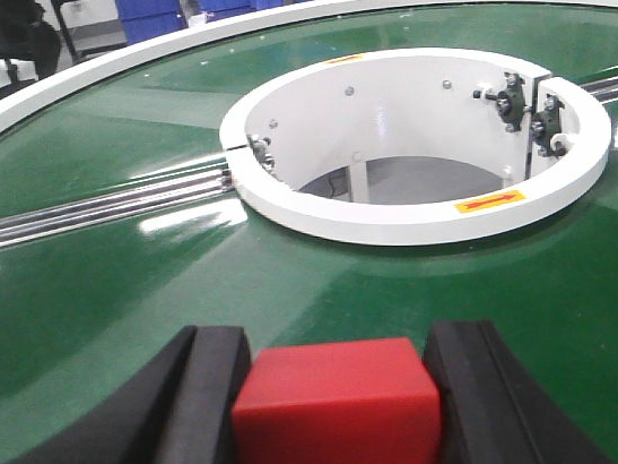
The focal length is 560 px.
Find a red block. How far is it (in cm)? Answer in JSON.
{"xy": [334, 431], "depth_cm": 9.8}
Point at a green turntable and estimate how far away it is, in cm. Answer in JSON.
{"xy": [555, 312], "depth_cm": 55.1}
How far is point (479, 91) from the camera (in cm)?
106.7
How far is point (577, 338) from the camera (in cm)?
51.9
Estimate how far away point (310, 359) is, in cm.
11.2
